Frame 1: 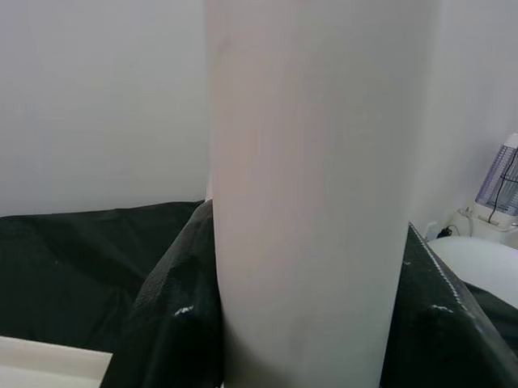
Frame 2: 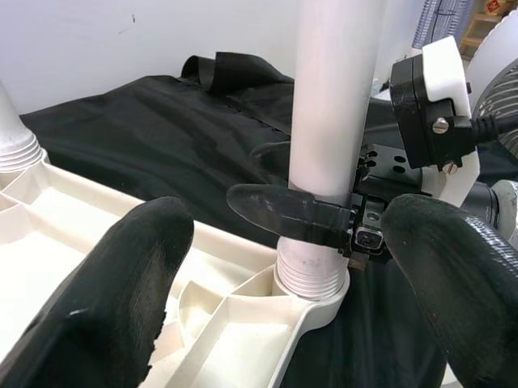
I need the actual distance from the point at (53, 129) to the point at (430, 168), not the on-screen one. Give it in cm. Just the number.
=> 47.7
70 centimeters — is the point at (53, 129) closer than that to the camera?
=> yes
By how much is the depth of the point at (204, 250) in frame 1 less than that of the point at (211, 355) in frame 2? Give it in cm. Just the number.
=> 15.7
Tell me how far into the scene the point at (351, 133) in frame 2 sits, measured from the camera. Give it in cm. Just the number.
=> 16.7
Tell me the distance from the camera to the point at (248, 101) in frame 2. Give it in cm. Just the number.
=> 55.1
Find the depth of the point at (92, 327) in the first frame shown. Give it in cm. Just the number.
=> 33.9
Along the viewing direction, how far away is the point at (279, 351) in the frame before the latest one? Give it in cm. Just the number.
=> 5.7
